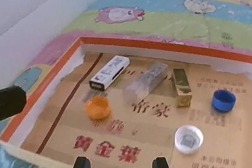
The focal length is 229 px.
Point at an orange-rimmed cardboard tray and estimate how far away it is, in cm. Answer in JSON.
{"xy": [164, 48], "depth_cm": 34.2}
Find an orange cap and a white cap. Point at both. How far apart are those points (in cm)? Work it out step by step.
Orange cap: at (96, 108), depth ≈ 27.8 cm
White cap: at (188, 139), depth ≈ 23.8 cm
Gap across the image ≈ 10.8 cm
Depth gap = 27.8 - 23.8 = 4.0 cm
Straight-line distance = √(gap across the image² + depth gap²) = √(10.8² + 4.0²) = 11.5 cm
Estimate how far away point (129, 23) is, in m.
0.470
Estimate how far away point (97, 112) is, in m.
0.275
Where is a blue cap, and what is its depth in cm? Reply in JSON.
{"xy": [223, 100], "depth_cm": 27.3}
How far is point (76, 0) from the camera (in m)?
0.532
